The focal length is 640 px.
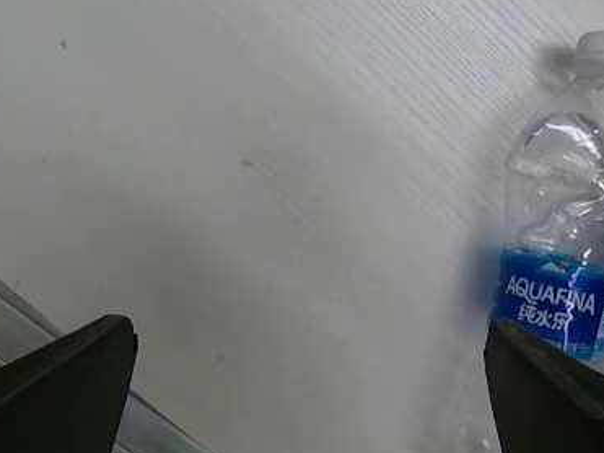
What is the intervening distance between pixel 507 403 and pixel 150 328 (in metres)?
0.248

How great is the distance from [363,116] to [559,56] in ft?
0.336

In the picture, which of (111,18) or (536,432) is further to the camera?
(111,18)

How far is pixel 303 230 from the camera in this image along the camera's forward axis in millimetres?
334

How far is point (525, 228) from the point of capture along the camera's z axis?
330 millimetres

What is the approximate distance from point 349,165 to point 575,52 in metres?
0.119

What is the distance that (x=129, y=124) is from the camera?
0.327 m

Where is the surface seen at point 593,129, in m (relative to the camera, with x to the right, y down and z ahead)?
(0.148, -0.049, 0.321)

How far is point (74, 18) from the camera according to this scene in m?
0.320

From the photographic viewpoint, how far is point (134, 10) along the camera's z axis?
319mm

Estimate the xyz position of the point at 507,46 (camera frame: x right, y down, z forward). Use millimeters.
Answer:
(102, -89, 318)

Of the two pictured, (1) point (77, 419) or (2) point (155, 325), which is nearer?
(1) point (77, 419)

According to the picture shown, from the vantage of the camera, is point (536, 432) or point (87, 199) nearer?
point (536, 432)

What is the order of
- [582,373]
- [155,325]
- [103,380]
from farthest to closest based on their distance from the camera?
1. [155,325]
2. [103,380]
3. [582,373]

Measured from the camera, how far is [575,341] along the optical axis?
27.8 cm

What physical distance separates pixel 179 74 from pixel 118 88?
1.25 inches

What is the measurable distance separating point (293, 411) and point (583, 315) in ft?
0.529

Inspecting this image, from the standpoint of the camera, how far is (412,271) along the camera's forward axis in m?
0.336

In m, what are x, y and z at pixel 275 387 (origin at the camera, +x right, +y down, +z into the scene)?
(-0.014, 0.088, 0.347)

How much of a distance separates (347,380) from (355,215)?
0.297 ft

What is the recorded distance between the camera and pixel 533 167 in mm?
324

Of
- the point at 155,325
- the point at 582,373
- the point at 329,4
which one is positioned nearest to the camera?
the point at 582,373

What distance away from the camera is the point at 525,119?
1.061 feet
